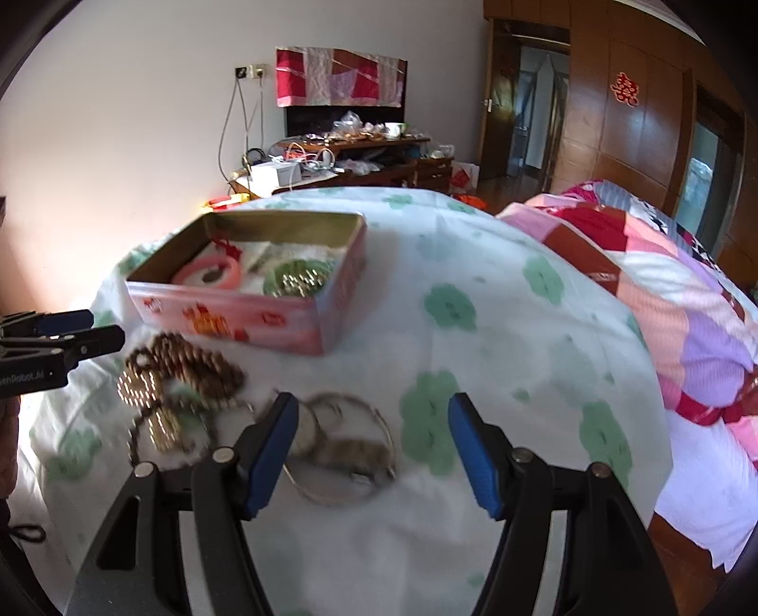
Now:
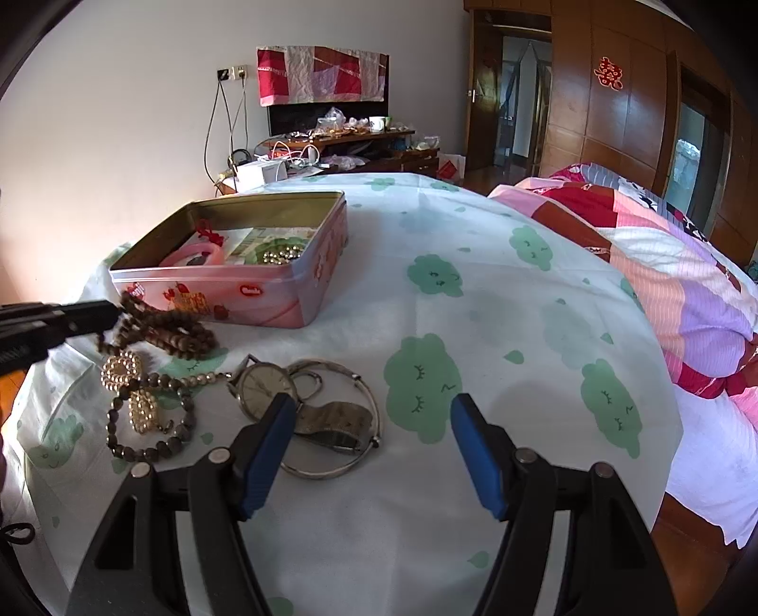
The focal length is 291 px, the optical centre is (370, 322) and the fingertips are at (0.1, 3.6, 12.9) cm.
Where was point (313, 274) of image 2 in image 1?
[335, 306]
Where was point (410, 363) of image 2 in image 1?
[424, 399]
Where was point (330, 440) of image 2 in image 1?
[348, 470]
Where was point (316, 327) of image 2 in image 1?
[335, 357]
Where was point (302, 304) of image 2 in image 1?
[322, 334]
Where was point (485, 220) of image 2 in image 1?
[500, 247]
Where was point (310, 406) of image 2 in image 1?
[330, 438]
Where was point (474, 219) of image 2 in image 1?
[489, 246]
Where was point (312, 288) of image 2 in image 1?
[333, 320]
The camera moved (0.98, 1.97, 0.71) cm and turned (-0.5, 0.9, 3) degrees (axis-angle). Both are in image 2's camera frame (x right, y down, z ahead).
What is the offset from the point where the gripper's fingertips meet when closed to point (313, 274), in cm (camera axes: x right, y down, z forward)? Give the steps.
Match in image 1: (335, 306)
Lens distortion: small
Corrected for the turn = (335, 306) rotated by (0.5, -0.9, -3) degrees = (329, 305)
Parallax in y = 305 - 274 = 31 px
Pixels from centre = 305 - 322 = -17 px
Depth = (focal length * move down - pixels from centre * move ahead) / parallax = (291 * 1.97 - (-17) * 0.71) / 31 = (573.27 - (-12.07)) / 31 = 585.34 / 31 = 18.9 cm
Right of the camera = (x - centre x) * depth / focal length = (313 - 370) * 18.9 / 291 = -3.7 cm
Down from the camera = (y - centre y) * depth / focal length = (274 - 322) * 18.9 / 291 = -3.1 cm
Offset = (right, down, depth) - fingertips = (-3.7, -3.1, 18.9) - (0.1, 3.6, 12.9) = (-3.8, -6.7, 6.0) cm
Would closing now pinch that exact spot? no
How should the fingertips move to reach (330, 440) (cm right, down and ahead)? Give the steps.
Match in image 1: (348, 470)
Lens distortion: too large to triangulate
Depth by eye: about 12.1 cm
Right of the camera: about -1.8 cm
Down from the camera: about 5.2 cm
Offset = (right, down, depth) - fingertips = (-1.8, 5.2, 12.1) - (0.1, 3.6, 12.9) = (-1.9, 1.6, -0.8) cm
Would closing now pinch that exact spot? maybe
